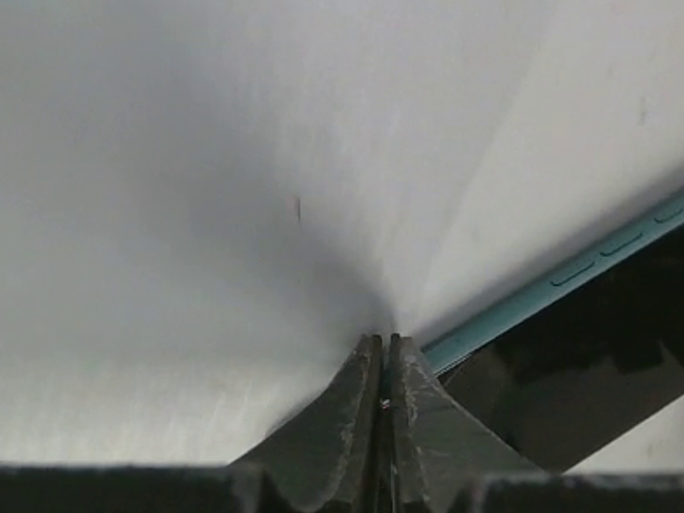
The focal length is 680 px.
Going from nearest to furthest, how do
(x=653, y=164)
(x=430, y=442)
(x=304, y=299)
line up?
(x=430, y=442)
(x=304, y=299)
(x=653, y=164)

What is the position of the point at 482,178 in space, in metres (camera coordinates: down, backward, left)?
(-0.015, -0.132, -0.028)

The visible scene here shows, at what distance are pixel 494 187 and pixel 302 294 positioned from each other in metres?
0.043

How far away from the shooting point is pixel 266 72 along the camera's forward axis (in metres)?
0.104

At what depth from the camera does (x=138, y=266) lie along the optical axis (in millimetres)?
113

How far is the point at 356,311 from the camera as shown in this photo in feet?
0.449

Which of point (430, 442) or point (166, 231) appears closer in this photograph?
point (430, 442)

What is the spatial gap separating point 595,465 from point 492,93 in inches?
5.72

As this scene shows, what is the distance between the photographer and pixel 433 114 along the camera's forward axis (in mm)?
120

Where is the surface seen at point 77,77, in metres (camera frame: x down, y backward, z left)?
(-0.024, -0.095, 0.035)

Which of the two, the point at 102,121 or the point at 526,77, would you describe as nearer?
the point at 102,121

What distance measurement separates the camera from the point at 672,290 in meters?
0.167

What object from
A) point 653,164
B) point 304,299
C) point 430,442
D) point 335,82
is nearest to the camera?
point 430,442

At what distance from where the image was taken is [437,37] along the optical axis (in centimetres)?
11.3

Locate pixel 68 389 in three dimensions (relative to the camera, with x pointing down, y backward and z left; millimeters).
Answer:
(23, -120, 47)

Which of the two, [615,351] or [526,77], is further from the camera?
[615,351]

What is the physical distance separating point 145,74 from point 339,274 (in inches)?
2.02

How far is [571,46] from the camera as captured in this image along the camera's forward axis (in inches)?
4.89

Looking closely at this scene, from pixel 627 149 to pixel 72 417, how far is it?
12.3cm

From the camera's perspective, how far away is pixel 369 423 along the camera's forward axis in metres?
0.100

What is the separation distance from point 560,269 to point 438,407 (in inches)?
2.77

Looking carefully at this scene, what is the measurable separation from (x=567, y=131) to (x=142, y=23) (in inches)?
3.27

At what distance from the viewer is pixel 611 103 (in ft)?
0.444
